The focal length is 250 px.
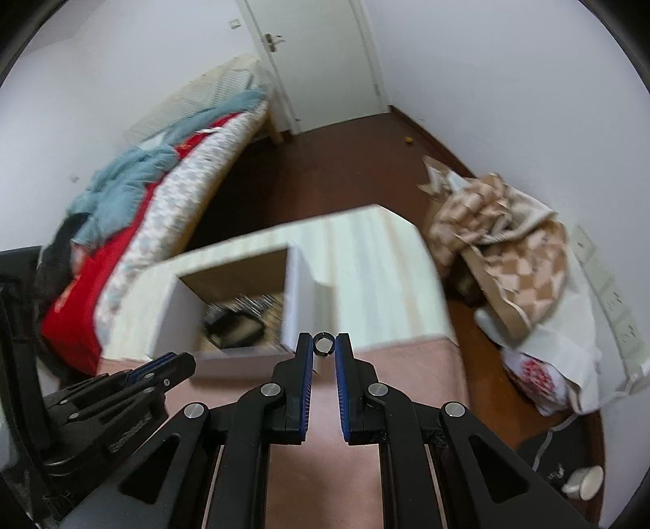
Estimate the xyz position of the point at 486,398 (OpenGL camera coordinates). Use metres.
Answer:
(0.420, -0.314, -0.491)

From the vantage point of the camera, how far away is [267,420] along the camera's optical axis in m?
0.066

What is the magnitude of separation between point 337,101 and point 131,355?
2.315m

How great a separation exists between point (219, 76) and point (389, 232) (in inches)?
85.61

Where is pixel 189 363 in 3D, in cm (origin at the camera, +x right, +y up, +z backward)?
(-9.1, -5.9, -14.6)

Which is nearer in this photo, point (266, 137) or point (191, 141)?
point (191, 141)

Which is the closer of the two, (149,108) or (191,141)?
(191,141)

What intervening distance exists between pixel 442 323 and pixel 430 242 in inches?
18.44

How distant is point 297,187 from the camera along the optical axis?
1.379m

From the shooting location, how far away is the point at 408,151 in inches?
52.42

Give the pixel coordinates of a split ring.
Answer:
[324,344]

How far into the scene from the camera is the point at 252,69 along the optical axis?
142.8 cm

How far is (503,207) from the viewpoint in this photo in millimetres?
498

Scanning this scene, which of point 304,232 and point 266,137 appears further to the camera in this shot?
point 266,137

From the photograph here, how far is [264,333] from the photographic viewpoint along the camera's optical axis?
10.96 inches

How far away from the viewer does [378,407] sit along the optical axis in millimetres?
71

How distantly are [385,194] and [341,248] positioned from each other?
0.907 metres

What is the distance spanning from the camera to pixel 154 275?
17.58 inches
